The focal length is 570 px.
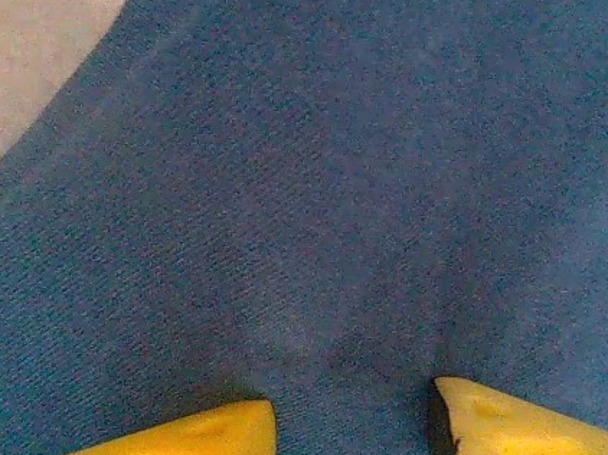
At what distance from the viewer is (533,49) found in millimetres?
71

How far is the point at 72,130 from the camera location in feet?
0.26

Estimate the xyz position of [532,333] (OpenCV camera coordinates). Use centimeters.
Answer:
(3.6, 1.7, 8.8)

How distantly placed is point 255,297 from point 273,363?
0.040 feet

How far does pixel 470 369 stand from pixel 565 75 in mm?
48

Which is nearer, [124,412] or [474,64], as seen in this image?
[474,64]

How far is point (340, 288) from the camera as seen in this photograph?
86mm

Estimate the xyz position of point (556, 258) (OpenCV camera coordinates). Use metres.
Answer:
(0.038, 0.005, 0.082)

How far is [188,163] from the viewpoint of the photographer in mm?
80

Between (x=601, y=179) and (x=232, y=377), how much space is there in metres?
0.06

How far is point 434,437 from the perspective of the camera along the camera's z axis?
0.280ft

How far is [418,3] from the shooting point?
70mm

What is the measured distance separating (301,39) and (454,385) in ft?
0.19

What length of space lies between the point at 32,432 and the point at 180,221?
4.6cm

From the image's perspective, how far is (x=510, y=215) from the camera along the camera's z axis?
3.16 inches

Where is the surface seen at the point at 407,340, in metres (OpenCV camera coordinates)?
(0.016, 0.018, 0.089)

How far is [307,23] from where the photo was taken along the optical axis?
71 millimetres

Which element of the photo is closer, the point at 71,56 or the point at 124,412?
the point at 71,56

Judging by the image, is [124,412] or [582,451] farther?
[124,412]

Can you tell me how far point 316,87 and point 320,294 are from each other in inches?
1.23

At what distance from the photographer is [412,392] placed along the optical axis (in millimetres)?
94
